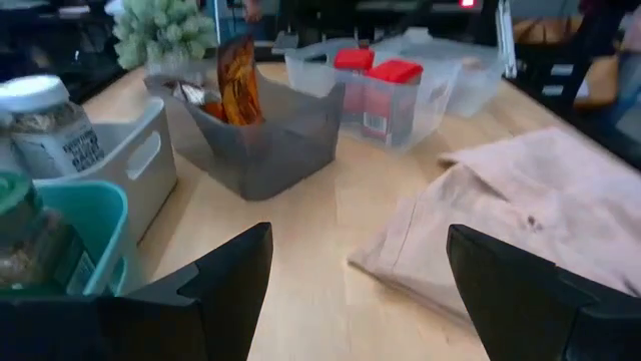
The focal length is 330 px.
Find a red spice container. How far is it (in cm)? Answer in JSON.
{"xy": [391, 99], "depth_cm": 34.9}
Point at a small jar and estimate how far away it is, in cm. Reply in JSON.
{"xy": [54, 136], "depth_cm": 26.2}
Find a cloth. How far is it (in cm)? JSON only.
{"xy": [533, 189], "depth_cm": 29.0}
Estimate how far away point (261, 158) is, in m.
0.283
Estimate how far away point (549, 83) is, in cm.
70.6
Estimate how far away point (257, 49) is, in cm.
70.7
